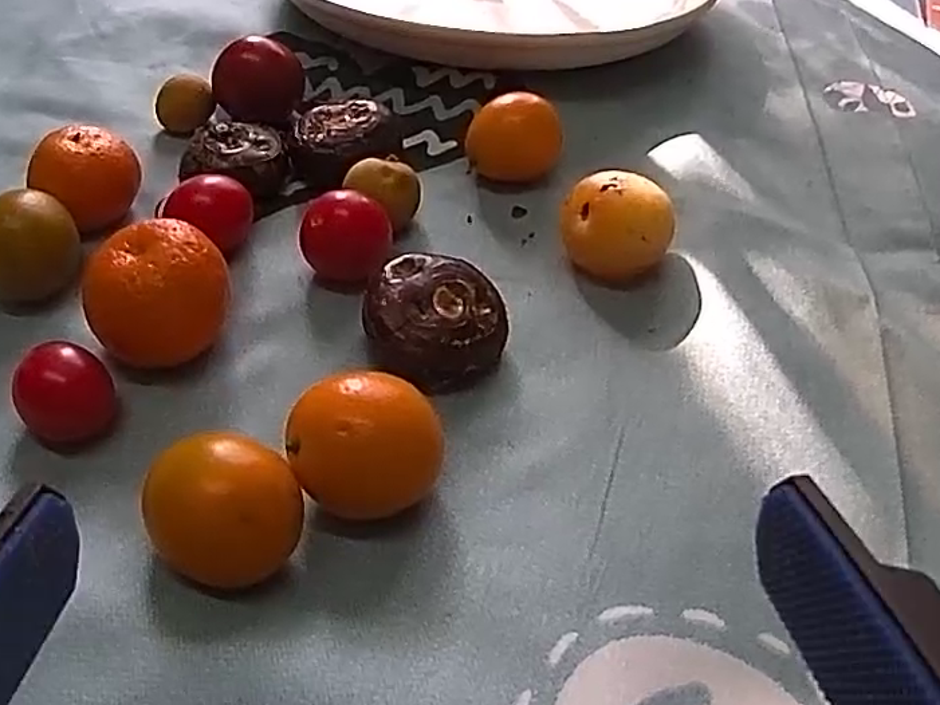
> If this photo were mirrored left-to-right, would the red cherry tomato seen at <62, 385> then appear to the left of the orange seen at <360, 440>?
No
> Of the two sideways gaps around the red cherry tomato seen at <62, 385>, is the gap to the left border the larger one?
No
